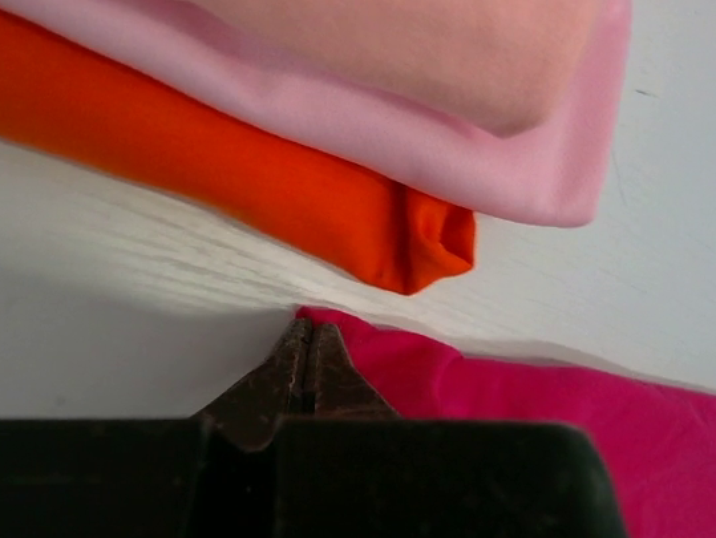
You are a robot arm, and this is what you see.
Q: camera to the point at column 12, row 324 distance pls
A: about 11.5 cm
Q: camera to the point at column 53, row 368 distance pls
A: about 12.0 cm
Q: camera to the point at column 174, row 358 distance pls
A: about 13.5 cm
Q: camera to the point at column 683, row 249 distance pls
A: about 25.5 cm
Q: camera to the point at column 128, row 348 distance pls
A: about 12.8 cm
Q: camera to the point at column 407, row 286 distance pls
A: about 15.7 cm
